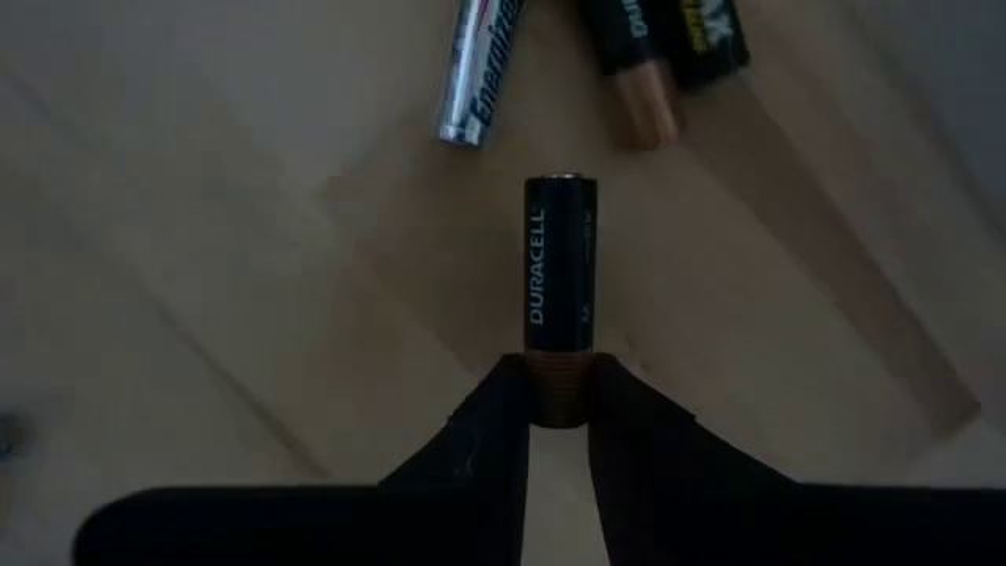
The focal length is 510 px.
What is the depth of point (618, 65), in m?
0.106
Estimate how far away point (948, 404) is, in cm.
13.3
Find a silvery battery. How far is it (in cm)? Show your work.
Position in the image: (481, 69)
Opposite edges: (450, 63), (503, 75)
Apparent size = sqrt((503 - 450)^2 + (75 - 63)^2) = 54 px
Actual size ≈ 1.2 cm
Distance from the camera = focal length * actual size / apparent size = 510 * 1.2 / 54 = 11.3 cm
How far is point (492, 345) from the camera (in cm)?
13.0
